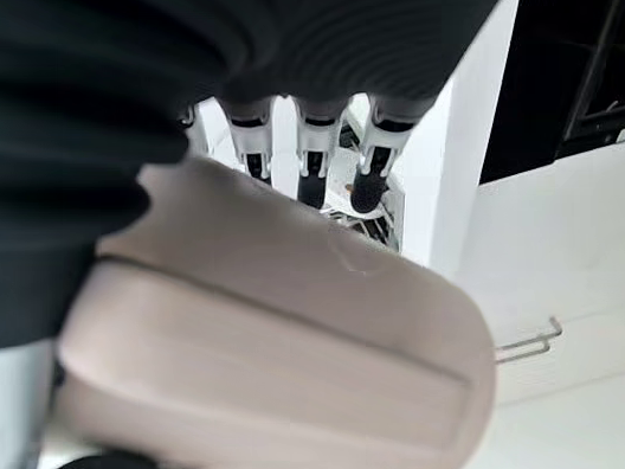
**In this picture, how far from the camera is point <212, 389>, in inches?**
It's 3 in away.

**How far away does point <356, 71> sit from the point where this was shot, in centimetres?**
It's roughly 8 cm from the lens.

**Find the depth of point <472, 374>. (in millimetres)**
Looks like 106 mm.

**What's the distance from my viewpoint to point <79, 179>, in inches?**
2 in or so.

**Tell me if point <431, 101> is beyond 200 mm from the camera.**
no

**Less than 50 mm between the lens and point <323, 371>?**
no

